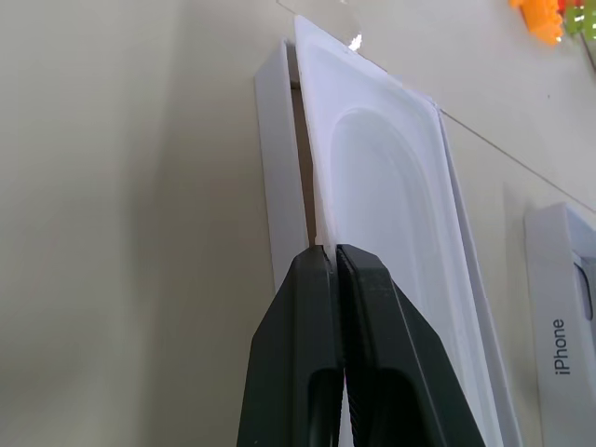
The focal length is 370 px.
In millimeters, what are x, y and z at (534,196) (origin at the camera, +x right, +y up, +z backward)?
(169, 21, -261)

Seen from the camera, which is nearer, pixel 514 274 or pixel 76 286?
pixel 76 286

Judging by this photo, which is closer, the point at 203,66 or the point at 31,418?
the point at 31,418

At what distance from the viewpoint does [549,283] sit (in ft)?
0.72

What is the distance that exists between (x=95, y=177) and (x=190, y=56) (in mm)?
55

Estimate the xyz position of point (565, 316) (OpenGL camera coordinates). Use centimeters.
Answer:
(15.3, -5.2, -20.8)

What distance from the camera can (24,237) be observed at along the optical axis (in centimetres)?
8.3

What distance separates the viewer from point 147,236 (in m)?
0.10

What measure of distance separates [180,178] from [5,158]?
1.63 inches

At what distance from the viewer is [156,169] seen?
0.347ft

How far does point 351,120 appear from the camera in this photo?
152 millimetres

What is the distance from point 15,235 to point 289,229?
2.80 inches

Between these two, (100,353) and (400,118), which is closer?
(100,353)

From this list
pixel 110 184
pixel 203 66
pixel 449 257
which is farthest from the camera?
pixel 449 257

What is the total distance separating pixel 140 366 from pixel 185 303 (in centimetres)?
1.9

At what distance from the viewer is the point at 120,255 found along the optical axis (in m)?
0.09

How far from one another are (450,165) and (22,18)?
178 millimetres

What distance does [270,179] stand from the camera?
126 millimetres

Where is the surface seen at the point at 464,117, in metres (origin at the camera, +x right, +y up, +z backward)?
(0.105, 0.068, -0.230)

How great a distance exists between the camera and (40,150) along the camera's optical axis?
0.293 feet

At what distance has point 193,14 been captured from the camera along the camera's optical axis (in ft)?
0.42

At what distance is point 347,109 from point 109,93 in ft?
0.29

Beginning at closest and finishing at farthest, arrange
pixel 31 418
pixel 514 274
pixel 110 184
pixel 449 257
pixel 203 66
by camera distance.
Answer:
pixel 31 418
pixel 110 184
pixel 203 66
pixel 449 257
pixel 514 274
